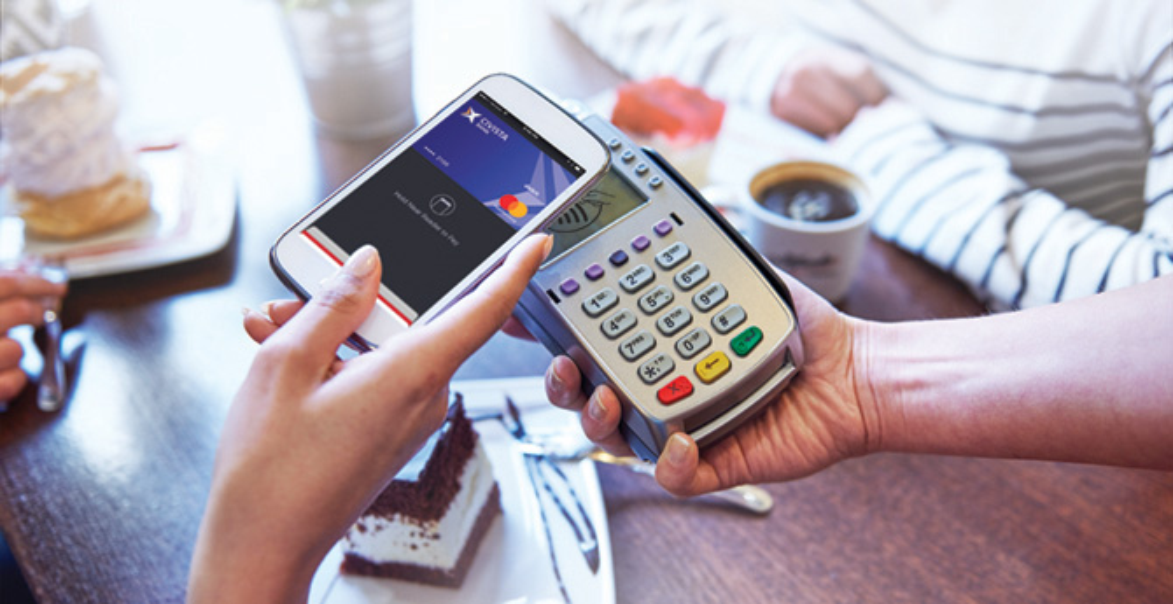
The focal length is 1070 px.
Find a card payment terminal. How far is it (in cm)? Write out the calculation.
Location: (662, 302)
Edges: (571, 105), (739, 421)
Span in pixels = √((739 − 571)² + (421 − 105)²) = 358 px
Real span ≈ 16.9 cm
Depth = focal length × real span ÷ span in pixels = 1070 × 16.9 ÷ 358 = 50.5 cm
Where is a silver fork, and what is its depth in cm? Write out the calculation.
Location: (650, 470)
Edges: (519, 443), (772, 505)
Span in pixels = √((772 − 519)² + (505 − 443)²) = 260 px
Real span ≈ 13.3 cm
Depth = focal length × real span ÷ span in pixels = 1070 × 13.3 ÷ 260 = 54.7 cm
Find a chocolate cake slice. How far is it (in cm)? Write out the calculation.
Location: (429, 512)
Edges: (382, 576), (480, 443)
Span in pixels = √((480 − 382)² + (576 − 443)²) = 165 px
Real span ≈ 7.9 cm
Depth = focal length × real span ÷ span in pixels = 1070 × 7.9 ÷ 165 = 51.2 cm
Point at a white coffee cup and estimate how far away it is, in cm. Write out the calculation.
Location: (809, 223)
Edges: (764, 168), (853, 277)
Span in pixels = √((853 − 764)² + (277 − 168)²) = 141 px
Real span ≈ 8.1 cm
Depth = focal length × real span ÷ span in pixels = 1070 × 8.1 ÷ 141 = 61.5 cm
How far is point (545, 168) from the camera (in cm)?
51.1
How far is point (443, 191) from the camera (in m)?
0.51
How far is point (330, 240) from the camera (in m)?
0.49
